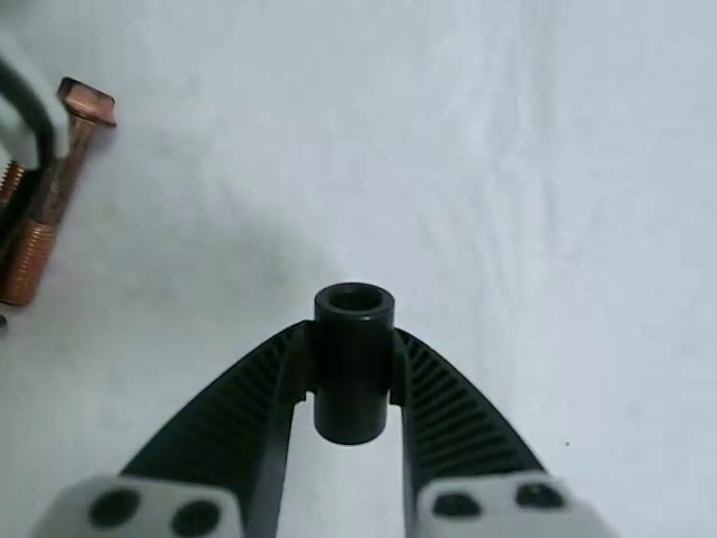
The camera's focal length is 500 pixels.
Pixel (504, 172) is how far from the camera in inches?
Roughly 6.6 in.
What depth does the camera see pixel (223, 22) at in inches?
Roughly 6.5 in.
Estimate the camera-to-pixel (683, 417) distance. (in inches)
Roughly 6.8 in.
